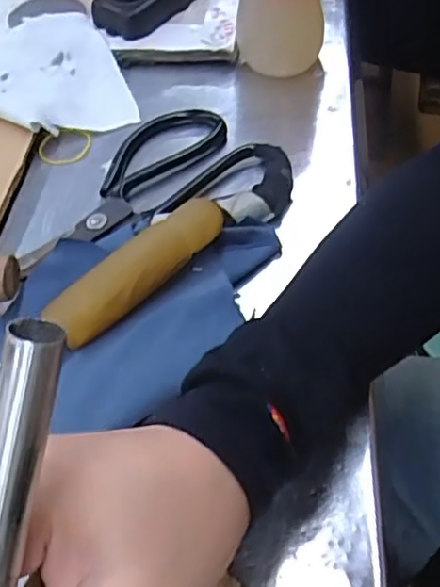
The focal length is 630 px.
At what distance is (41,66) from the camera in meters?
0.460

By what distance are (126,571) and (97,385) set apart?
0.136 metres

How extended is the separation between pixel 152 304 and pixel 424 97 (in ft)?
2.177

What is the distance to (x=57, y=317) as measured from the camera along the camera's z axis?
324mm

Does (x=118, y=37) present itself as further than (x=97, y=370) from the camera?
Yes

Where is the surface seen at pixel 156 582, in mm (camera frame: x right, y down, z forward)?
(-17, 78, 183)

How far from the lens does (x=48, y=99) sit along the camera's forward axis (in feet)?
1.436

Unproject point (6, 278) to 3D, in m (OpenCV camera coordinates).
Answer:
(-0.107, -0.009, 0.328)

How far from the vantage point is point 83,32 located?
0.477m

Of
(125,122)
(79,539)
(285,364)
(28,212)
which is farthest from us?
(125,122)

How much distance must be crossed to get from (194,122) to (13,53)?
0.149m

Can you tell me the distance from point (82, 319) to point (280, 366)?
0.128m

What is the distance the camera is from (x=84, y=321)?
12.83 inches

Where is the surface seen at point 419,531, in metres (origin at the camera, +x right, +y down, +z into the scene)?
(0.143, 0.169, 0.455)

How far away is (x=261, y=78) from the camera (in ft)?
1.503

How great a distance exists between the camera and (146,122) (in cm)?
43.1

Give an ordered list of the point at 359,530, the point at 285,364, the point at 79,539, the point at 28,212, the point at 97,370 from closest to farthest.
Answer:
1. the point at 79,539
2. the point at 285,364
3. the point at 359,530
4. the point at 97,370
5. the point at 28,212

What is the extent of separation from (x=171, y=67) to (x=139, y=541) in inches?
14.81

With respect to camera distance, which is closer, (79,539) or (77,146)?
(79,539)

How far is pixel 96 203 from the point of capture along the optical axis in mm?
397

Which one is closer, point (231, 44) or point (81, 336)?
point (81, 336)

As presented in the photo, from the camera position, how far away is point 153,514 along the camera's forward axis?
184 millimetres

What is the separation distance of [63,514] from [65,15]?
0.421 m
